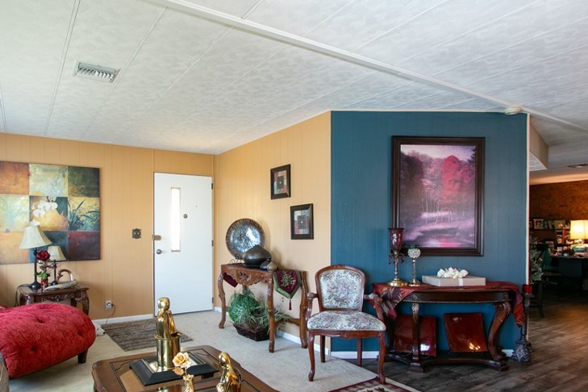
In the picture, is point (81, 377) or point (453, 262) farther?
point (453, 262)

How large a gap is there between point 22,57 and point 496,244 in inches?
177

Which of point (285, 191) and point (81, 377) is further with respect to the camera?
point (285, 191)

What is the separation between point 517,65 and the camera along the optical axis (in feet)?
10.3

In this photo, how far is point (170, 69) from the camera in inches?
116

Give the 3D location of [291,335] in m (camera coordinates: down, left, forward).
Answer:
(1.62, 0.04, 4.39)

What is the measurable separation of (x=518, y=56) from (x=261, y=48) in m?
1.79

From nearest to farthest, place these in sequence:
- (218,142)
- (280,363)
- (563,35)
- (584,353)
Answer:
1. (563,35)
2. (280,363)
3. (584,353)
4. (218,142)

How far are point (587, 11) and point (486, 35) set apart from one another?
1.56 feet

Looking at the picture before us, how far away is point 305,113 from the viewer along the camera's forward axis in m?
4.19

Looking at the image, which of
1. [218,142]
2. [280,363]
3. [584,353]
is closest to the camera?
[280,363]

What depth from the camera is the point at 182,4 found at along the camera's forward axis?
2081 mm

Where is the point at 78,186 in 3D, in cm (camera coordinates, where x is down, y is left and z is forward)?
(-12, 287, 488)

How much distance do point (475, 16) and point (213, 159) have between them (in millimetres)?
4430

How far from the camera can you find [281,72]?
3.09 meters

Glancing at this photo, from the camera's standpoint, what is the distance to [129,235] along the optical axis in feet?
17.2

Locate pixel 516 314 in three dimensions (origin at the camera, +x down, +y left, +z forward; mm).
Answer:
(1105, -2016, 3716)

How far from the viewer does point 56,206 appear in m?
4.69

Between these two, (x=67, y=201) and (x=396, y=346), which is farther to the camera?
(x=67, y=201)

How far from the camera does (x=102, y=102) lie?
3565 mm

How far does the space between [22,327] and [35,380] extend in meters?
0.55

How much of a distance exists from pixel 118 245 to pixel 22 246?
4.16ft

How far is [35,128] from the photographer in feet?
14.3
